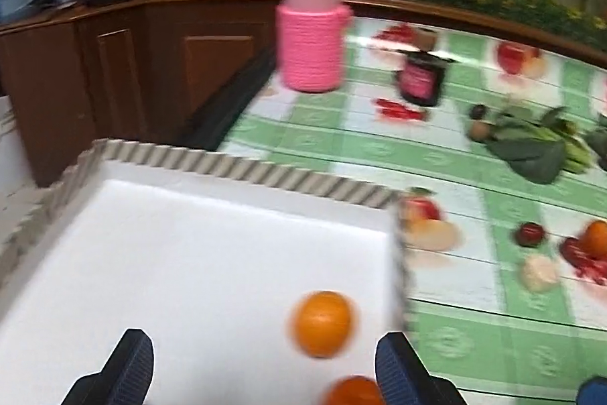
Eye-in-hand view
the smooth orange @ (321,323) depth:
19.6 centimeters
the smooth orange @ (321,323) width across:
2.9 centimeters
Euclidean the pink-sleeved bottle @ (314,17)–the smooth orange @ (321,323):
34.8 centimeters
